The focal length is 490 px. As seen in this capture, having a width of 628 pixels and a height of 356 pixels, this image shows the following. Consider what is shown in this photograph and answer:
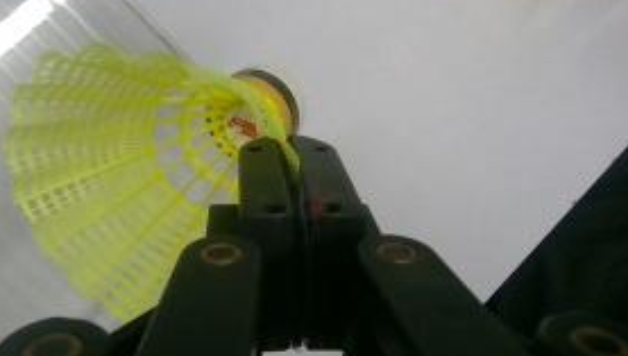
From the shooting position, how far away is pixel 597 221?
366mm

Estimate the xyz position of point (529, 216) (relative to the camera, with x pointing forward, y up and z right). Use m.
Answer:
(0.303, -0.023, 0.125)

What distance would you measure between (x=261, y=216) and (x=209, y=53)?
0.597 feet

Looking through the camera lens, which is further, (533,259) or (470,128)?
(533,259)

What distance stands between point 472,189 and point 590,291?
13.5 centimetres

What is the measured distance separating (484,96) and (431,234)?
0.276ft

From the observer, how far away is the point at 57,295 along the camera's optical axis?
22.4cm

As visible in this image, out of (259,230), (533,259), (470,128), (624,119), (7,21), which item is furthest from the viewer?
(533,259)

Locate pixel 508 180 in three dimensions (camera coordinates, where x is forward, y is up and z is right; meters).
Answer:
(0.299, -0.002, 0.111)

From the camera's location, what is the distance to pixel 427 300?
70 millimetres

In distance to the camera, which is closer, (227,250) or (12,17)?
(227,250)

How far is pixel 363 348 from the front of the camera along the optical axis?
82mm

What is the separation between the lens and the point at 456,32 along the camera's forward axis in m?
0.290

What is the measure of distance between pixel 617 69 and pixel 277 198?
30.4 centimetres

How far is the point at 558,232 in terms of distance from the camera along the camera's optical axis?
357 mm

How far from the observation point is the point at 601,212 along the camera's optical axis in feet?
1.209

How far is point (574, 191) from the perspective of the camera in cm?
31.3

